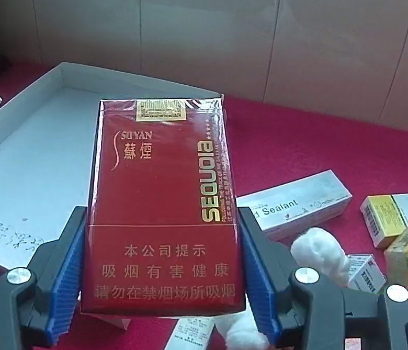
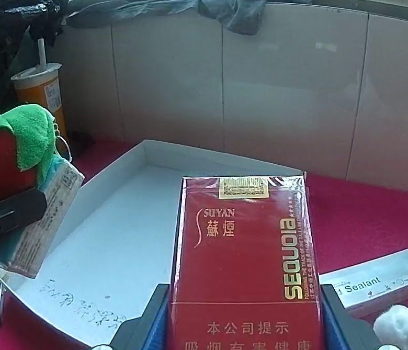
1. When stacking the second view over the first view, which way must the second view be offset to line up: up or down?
Up
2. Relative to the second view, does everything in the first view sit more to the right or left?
Left
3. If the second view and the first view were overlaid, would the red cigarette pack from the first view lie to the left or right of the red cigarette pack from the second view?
Left
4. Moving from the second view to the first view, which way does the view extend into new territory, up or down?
Down
